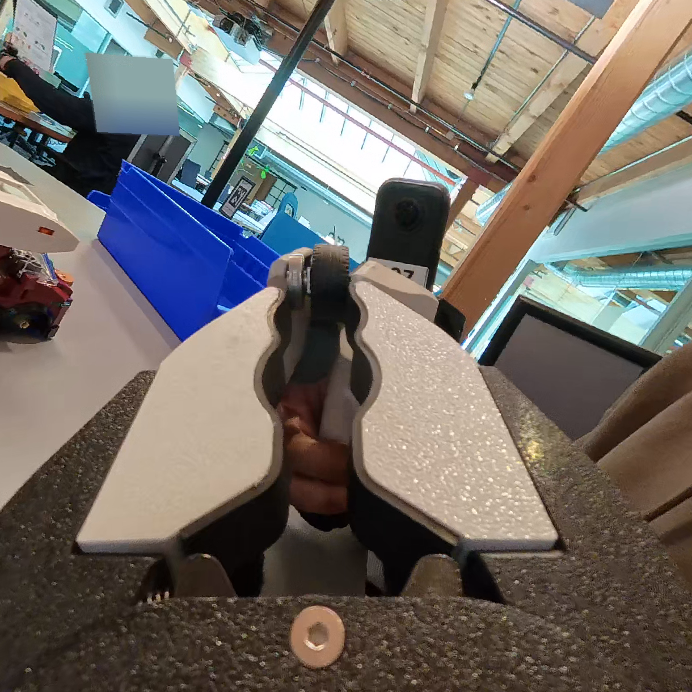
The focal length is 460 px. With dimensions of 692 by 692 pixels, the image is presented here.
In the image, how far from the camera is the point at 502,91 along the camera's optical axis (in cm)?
488.2

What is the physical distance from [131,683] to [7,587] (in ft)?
0.08

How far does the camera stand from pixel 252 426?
0.265ft

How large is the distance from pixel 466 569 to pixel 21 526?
2.46 inches

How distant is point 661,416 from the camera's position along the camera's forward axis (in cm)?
30.2

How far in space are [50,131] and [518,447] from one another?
2.73m

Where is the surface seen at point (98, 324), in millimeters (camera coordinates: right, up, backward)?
(-198, 17, -352)

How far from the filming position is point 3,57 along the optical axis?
7.403ft

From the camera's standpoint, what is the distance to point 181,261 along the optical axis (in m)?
0.44

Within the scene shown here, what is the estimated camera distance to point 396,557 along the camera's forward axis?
75 millimetres

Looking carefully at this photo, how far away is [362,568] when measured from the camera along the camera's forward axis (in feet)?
0.94

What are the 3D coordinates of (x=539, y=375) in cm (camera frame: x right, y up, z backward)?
(32.3, -4.8, -79.0)

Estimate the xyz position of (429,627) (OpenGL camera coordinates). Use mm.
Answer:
(9, -31, -52)

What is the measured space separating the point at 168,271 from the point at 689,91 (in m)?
2.91

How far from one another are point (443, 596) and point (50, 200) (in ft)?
2.34

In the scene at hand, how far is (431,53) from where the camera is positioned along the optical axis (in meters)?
4.71

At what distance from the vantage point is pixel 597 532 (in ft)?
0.22
